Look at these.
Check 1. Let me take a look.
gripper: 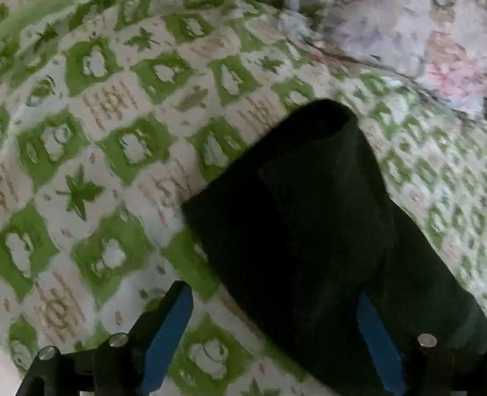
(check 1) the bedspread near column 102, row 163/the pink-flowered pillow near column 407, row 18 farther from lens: The pink-flowered pillow
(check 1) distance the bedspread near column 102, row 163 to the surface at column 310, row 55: 9.1in
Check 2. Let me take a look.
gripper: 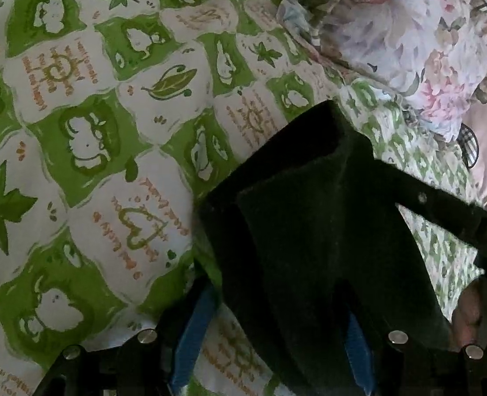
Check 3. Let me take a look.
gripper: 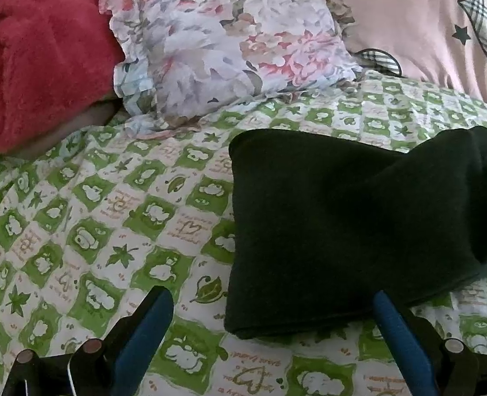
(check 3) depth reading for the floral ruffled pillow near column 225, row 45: 13.5in
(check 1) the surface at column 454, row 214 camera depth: 10.4in
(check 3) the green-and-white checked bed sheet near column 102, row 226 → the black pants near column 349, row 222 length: 8.1in
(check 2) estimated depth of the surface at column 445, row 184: 13.8in
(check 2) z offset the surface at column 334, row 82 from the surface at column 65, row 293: 6.3in
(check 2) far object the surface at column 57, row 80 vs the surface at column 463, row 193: The surface at column 463, row 193
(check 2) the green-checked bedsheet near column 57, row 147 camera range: 3.4in
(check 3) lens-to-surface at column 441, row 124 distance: 13.6in
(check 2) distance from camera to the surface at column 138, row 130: 4.3in
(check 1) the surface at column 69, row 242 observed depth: 4.9in
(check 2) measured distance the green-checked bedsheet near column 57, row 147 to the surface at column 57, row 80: 1.2in
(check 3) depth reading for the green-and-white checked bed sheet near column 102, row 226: 8.8in
